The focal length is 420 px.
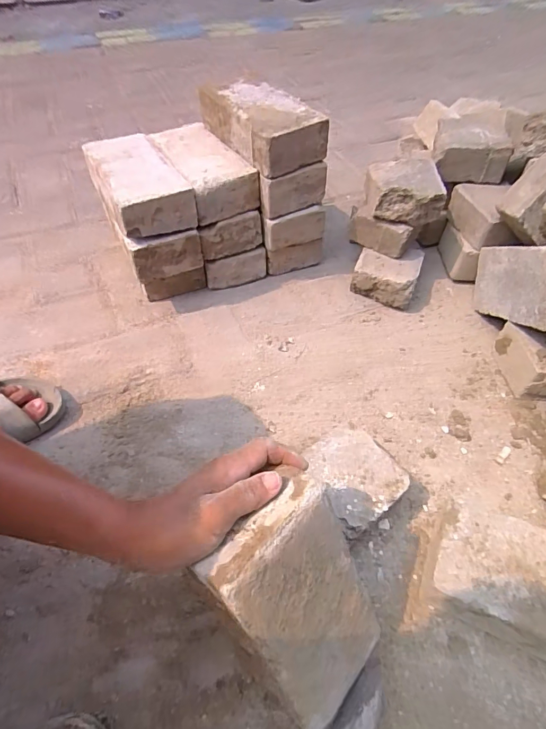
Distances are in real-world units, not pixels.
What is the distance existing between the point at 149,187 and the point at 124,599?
498 mm

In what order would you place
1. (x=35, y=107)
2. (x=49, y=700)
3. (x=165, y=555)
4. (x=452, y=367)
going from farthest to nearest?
(x=35, y=107) > (x=452, y=367) > (x=49, y=700) > (x=165, y=555)

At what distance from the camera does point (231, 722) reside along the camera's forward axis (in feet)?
1.26

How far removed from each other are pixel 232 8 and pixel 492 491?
222.0 cm

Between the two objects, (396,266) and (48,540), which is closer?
(48,540)

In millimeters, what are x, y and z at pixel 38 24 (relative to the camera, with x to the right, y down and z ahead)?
(-870, -1261, 1566)

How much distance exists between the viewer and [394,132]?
1078mm

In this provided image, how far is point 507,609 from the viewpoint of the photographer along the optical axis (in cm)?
39.4

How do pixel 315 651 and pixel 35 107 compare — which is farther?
pixel 35 107

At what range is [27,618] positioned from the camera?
42.9 centimetres

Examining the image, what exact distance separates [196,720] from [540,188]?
0.75 meters

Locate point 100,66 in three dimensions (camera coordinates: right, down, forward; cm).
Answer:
(-51.1, -88.6, 125.5)

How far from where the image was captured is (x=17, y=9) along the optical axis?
5.385 ft

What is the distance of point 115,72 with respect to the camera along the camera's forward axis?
1236 millimetres

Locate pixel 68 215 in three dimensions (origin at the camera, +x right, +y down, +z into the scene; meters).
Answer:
(-0.409, -0.297, 0.845)

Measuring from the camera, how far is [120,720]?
379 millimetres

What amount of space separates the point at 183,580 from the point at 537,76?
170.6cm

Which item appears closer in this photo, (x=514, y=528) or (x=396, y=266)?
(x=514, y=528)

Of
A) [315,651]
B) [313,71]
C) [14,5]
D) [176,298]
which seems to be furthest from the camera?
[14,5]

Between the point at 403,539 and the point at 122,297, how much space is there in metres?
0.56

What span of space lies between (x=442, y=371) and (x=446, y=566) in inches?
12.15

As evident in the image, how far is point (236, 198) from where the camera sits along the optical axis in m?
0.62

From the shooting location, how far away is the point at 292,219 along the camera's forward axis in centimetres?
67.2
